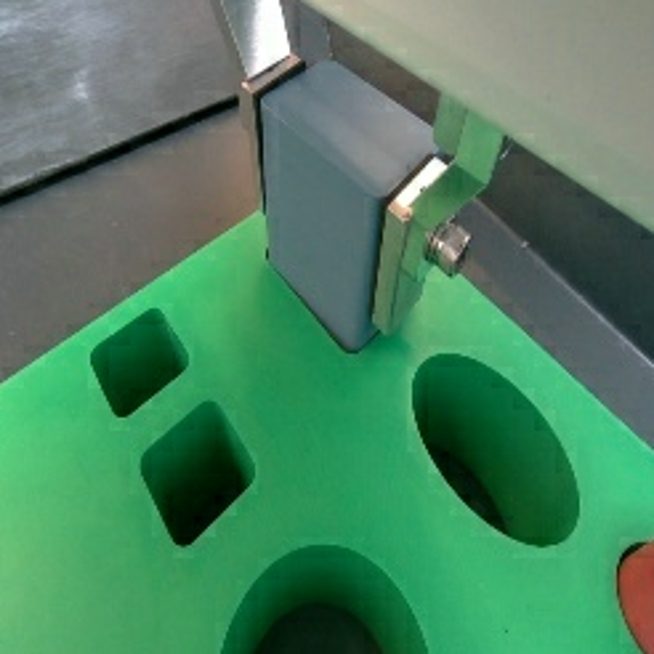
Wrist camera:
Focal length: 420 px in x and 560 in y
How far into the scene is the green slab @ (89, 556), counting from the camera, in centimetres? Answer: 10.8 cm.
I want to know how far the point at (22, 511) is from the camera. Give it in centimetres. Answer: 11.3 cm.
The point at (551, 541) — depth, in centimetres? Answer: 12.9 cm.
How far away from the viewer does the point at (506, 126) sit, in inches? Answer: 2.8 in.
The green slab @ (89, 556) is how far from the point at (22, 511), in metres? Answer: 0.023 m.
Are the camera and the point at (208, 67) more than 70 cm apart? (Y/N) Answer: N.
